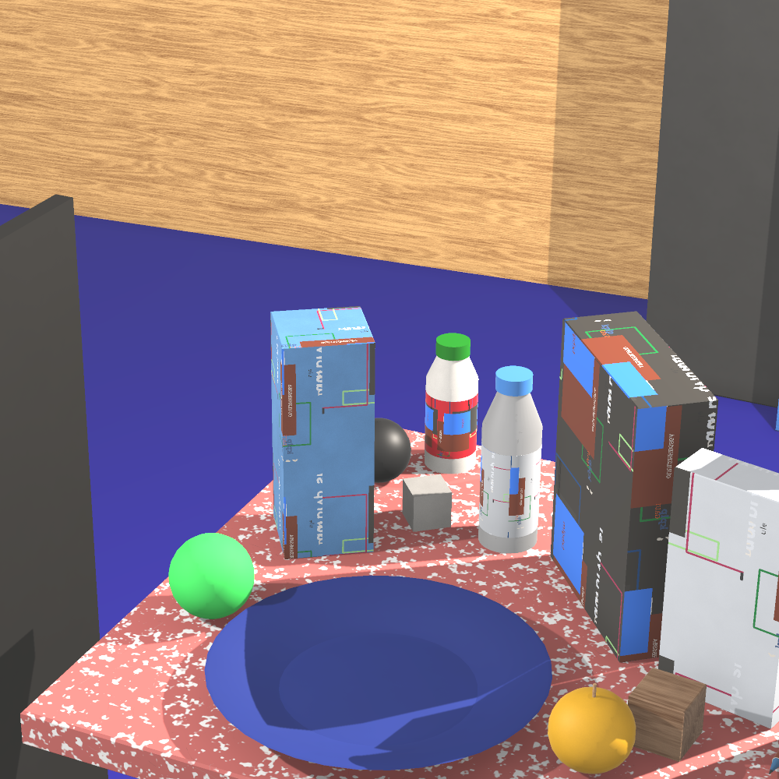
1. I'd like the distance from the camera to the box at pixel (622, 470). (in metres)
1.50
2. I'd like to know the distance between the bottle at pixel (510, 465) and the box at pixel (622, 470). (in metres)
0.17
3. Which is nearer to the camera, would you say: the cube at pixel (427, 502) or the spot at pixel (703, 683)?
spot at pixel (703, 683)
4. If I'm looking through this camera, how far away is the ball at pixel (211, 576) in metres?
1.56
5. Camera-to-spot at pixel (434, 609) range in metres?
1.59
6. Can you estimate how far the ball at pixel (211, 576) is from the spot at pixel (703, 683) in metres?
0.38
7. Range to the bottle at pixel (510, 465) in metres?
1.66
